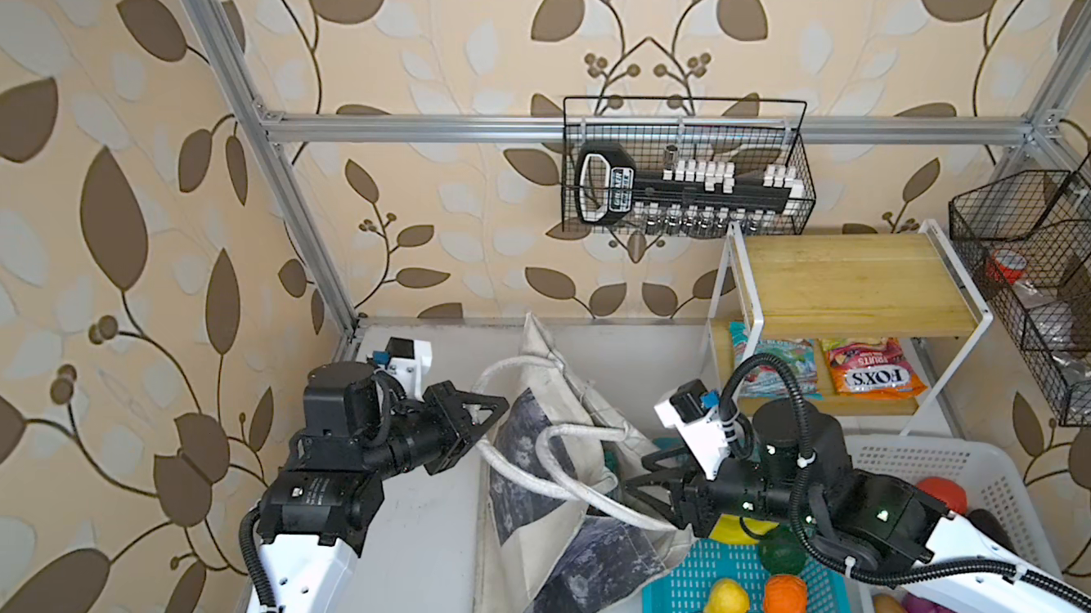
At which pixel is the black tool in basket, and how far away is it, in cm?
(608, 189), 85.4 cm
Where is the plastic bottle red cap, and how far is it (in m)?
(1045, 310), 0.715 m
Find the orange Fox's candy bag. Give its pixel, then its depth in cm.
(863, 369), 90.6 cm
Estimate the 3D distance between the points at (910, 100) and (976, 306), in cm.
37.0
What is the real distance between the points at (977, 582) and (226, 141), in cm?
106.9
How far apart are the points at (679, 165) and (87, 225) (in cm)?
69.3
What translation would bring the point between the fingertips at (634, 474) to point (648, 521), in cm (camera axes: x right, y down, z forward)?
1.6, 5.4, 0.7
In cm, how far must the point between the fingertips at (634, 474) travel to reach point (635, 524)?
5.8
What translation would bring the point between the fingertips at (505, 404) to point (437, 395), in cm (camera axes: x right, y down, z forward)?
-5.3, -1.3, -9.3
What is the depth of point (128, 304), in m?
0.70
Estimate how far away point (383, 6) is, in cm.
81.9
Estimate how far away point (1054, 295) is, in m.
0.85
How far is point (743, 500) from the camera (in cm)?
57.3
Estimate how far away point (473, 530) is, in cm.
93.5
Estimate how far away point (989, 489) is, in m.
0.92
